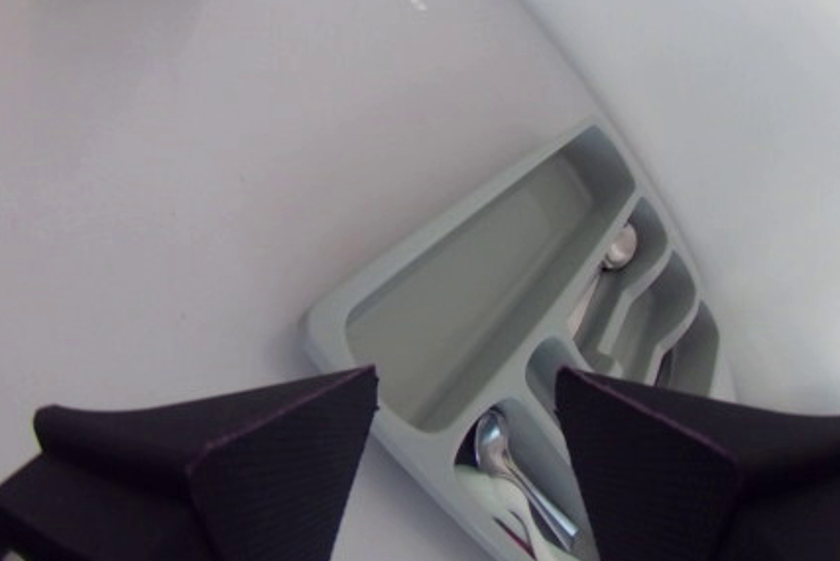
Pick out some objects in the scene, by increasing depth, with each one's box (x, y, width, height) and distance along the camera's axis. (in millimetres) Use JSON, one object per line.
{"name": "metal spoon", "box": [474, 409, 104, 140], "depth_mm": 227}
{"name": "metal spoon", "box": [569, 224, 68, 111], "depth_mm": 418}

